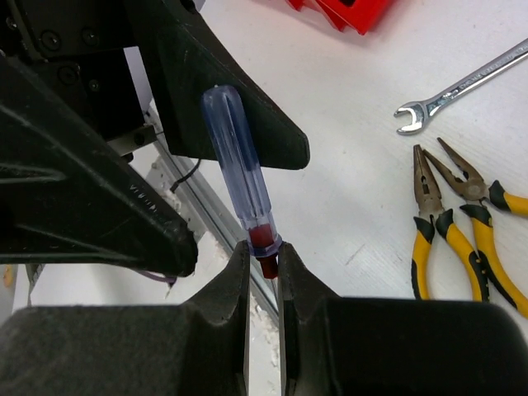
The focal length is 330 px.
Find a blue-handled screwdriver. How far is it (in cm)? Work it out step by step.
Location: (238, 177)
Edges: (216, 86), (272, 279)
Span in pixels = sqrt((272 - 216)^2 + (279 - 86)^2) = 201 px
Physical span ≈ 8.2 cm
Depth = focal length * physical span / span in pixels = 330 * 8.2 / 201 = 13.5 cm
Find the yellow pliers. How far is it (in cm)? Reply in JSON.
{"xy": [422, 264], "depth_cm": 28.3}
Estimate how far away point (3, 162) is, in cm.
8.6
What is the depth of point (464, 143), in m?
0.290
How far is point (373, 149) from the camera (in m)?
0.342
